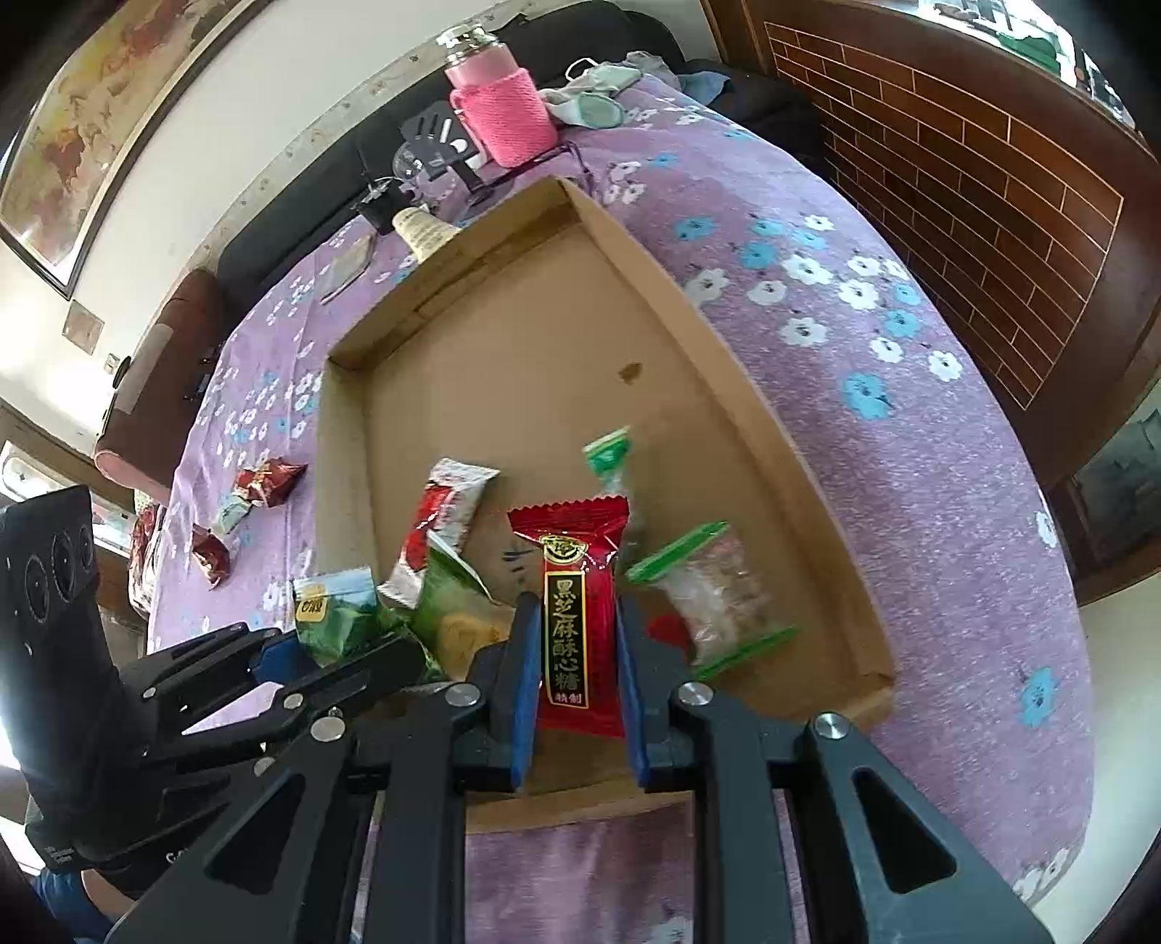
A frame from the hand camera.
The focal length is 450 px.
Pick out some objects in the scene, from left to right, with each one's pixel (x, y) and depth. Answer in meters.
1. green clear snack packet: [338, 616], 0.129 m
2. green clear snack packet: [455, 616], 0.163 m
3. cardboard box: [542, 330], 0.232 m
4. green snack packet: [606, 455], 0.169 m
5. green clear snack packet: [607, 455], 0.169 m
6. green clear snack packet: [704, 573], 0.138 m
7. green snack packet: [775, 638], 0.130 m

